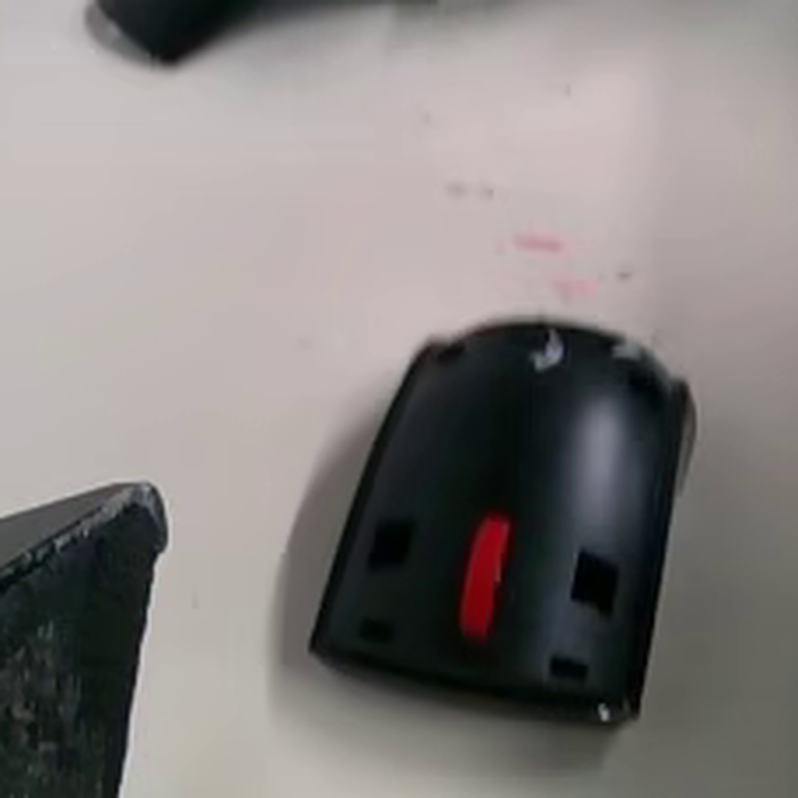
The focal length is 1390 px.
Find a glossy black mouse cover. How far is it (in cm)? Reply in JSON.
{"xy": [498, 568], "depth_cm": 22.9}
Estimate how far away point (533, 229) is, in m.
0.358
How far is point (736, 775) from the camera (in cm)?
23.0
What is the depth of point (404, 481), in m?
0.245
